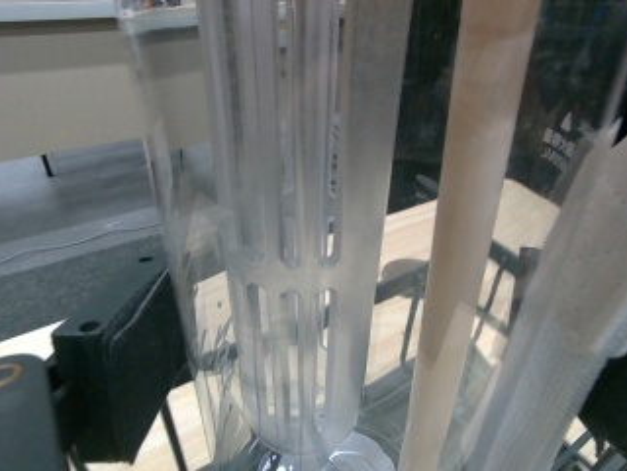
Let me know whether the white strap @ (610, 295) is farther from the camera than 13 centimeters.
No

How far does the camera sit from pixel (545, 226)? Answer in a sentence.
It's roughly 6.1 centimeters from the lens.

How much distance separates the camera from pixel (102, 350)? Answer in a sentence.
It's roughly 6.4 centimeters from the lens.

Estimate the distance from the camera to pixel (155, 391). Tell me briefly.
Approximately 8.0 centimeters.

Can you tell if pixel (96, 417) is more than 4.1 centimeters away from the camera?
Yes

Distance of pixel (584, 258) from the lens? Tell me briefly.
Roughly 6.1 centimeters.

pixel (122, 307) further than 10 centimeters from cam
No

